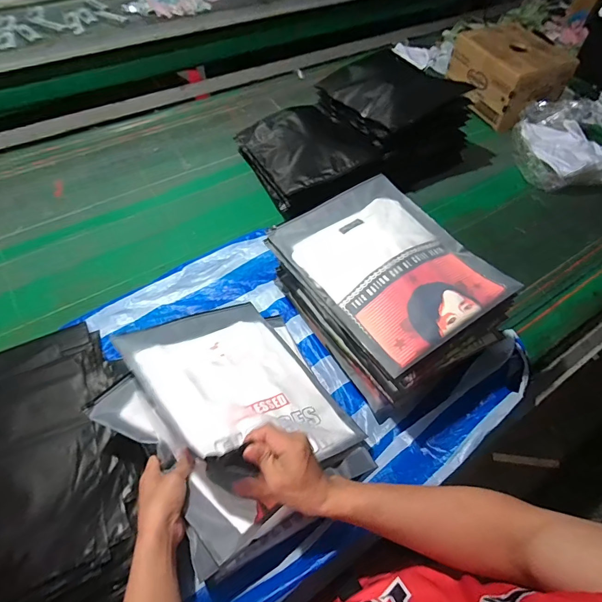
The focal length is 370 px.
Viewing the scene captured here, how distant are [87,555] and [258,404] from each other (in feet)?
0.931

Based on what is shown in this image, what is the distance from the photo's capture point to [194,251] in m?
0.894

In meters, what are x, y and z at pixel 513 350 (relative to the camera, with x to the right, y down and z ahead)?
(0.406, 0.096, 0.666)

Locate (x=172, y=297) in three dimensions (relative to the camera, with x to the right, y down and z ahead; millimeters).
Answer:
(-255, -4, 774)

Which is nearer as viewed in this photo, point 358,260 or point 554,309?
point 358,260

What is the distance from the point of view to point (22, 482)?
0.581 m

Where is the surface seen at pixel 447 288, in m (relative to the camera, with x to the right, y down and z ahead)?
(0.222, -0.016, 0.537)

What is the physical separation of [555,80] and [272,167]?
900 millimetres

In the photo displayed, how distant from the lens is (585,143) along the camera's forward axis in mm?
996

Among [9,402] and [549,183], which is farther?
[549,183]

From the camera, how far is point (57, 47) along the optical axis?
1507 mm

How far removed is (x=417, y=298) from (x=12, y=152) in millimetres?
1258

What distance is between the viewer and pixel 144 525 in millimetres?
450

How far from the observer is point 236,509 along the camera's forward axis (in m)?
0.485

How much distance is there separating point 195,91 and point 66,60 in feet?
1.963

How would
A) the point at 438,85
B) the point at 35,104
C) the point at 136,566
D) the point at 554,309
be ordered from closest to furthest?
the point at 136,566
the point at 554,309
the point at 438,85
the point at 35,104

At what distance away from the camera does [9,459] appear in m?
0.597

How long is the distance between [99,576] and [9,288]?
24.40 inches

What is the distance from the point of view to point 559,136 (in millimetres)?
1024

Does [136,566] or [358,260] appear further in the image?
[358,260]

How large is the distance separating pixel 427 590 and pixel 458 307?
0.346 meters

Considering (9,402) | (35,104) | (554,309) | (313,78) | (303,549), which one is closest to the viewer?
(303,549)

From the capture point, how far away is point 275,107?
1.168m
